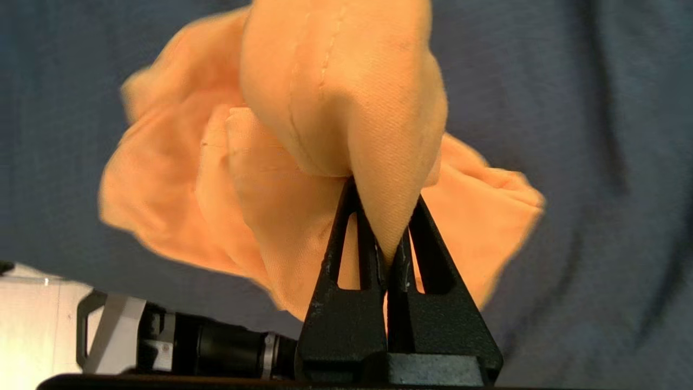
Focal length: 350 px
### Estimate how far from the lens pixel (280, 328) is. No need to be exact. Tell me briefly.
28 cm.

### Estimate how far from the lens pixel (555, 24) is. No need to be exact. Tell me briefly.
22 cm.

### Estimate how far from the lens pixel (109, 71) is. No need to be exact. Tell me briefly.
23 cm.

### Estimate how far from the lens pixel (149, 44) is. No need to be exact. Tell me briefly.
23 cm.

